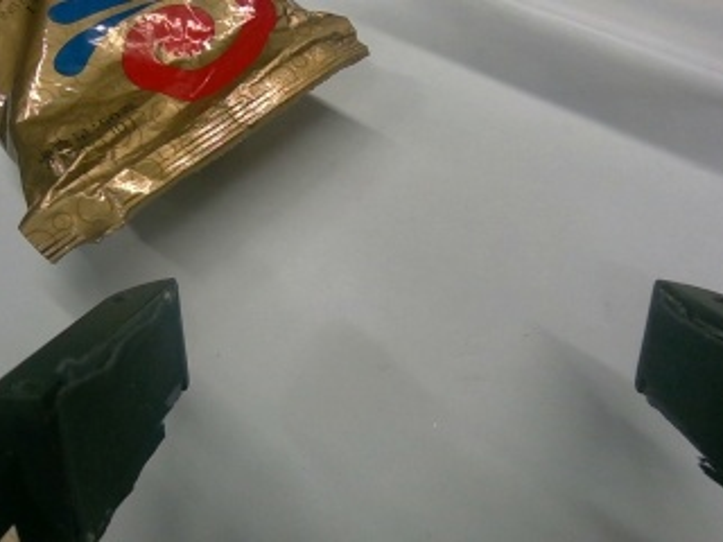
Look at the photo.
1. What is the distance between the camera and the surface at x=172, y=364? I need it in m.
0.081
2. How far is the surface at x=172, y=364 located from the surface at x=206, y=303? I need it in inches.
2.2
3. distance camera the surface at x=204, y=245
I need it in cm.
14.4
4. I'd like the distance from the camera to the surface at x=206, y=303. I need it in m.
0.136
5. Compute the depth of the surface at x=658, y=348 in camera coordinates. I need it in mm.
82
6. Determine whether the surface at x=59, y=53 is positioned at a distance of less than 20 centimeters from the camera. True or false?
True
